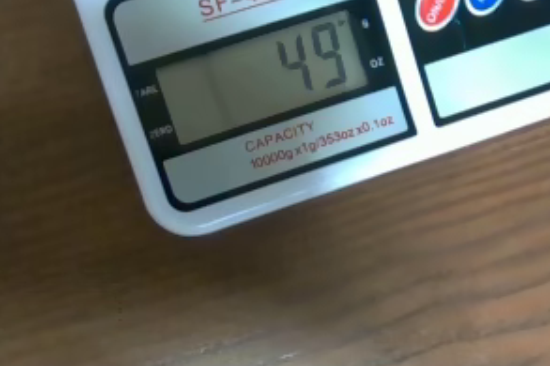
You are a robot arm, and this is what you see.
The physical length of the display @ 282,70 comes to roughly 2.0 inches.
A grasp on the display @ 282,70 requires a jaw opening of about 0.7 inches.
